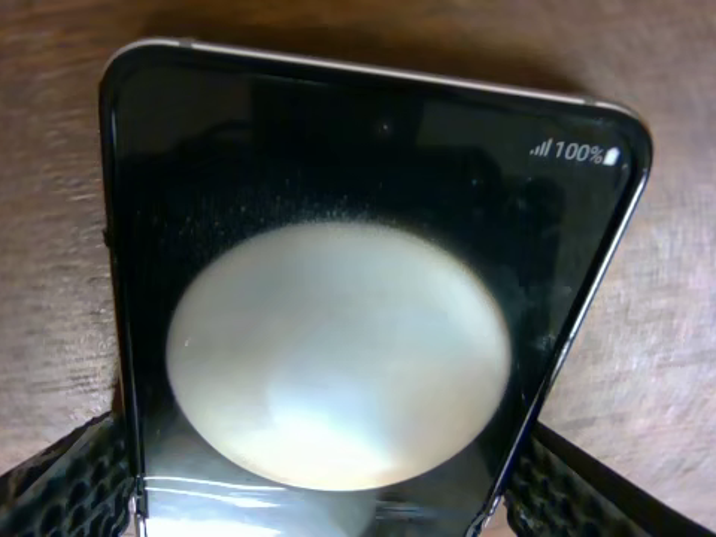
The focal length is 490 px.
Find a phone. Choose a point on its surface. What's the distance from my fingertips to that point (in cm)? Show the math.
Where the fingertips would meet: pixel (324, 441), depth ~ 9.5 cm
Phone: pixel (263, 142), depth ~ 6.6 cm
Forward = object depth - fingertip depth = 6.6 - 9.5 = -2.9 cm
Right of the fingertips ~ -0.8 cm
Down from the fingertips ~ -5.1 cm
Distance = sqrt(forward**2 + right**2 + down**2) = sqrt((-2.9)**2 + (-0.8)**2 + (-5.1)**2) = 5.9 cm
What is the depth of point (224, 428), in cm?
8.5
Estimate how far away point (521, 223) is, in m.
0.07
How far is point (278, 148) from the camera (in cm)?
6.6
